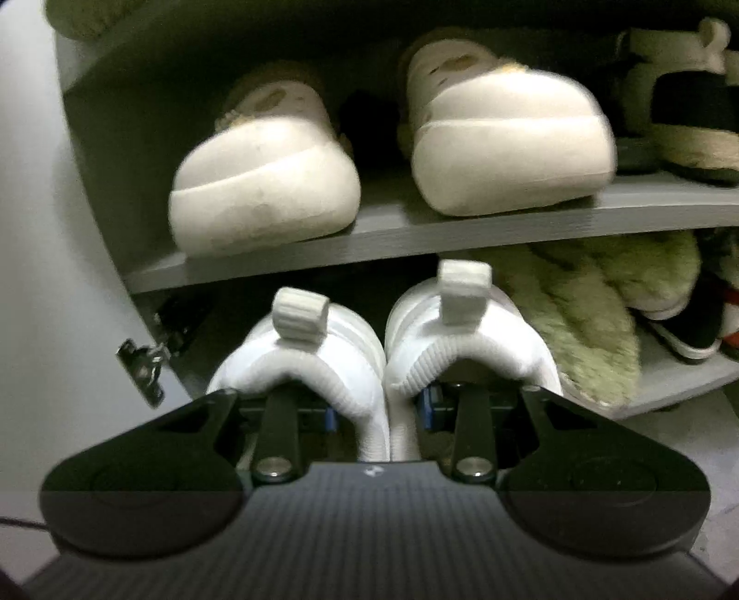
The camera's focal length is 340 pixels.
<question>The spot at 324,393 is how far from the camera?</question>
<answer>I'd say 10.0 cm.</answer>
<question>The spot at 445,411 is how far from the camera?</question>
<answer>I'd say 9.6 cm.</answer>
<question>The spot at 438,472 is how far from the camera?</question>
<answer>I'd say 6.1 cm.</answer>
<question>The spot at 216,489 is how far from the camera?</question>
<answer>I'd say 5.2 cm.</answer>
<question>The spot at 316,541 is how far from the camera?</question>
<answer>I'd say 4.4 cm.</answer>
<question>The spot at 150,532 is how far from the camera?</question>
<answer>I'd say 3.8 cm.</answer>
